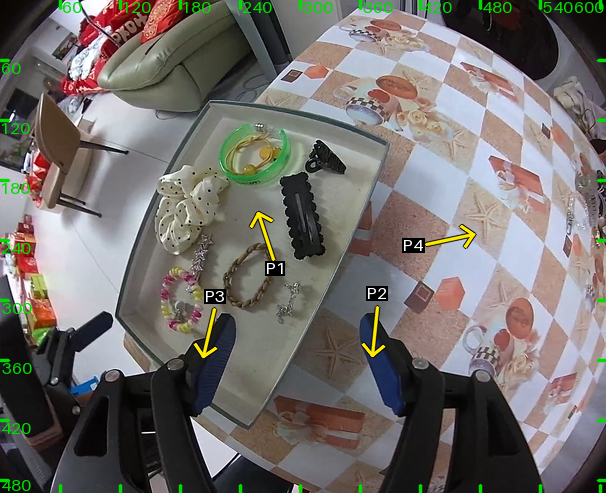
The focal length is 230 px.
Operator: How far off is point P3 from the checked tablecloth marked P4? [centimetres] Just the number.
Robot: 24.4
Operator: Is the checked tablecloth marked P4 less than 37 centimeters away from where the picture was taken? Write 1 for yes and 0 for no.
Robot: 1
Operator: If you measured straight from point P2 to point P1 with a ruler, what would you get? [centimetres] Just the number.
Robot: 17.4
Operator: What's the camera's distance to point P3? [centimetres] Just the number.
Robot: 8.0
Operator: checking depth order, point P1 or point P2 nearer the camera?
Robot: point P2
